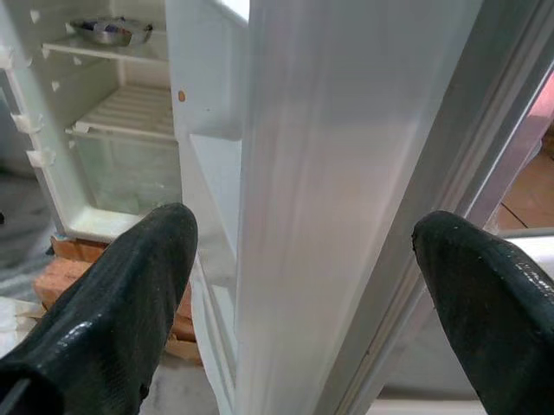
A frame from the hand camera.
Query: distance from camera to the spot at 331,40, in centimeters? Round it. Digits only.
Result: 12
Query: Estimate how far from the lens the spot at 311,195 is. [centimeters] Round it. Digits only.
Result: 16
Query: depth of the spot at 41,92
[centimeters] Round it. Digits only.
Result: 66
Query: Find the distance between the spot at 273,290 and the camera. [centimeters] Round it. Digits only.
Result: 20
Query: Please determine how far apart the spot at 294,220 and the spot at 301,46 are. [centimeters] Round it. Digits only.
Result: 8
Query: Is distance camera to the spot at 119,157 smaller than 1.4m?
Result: yep
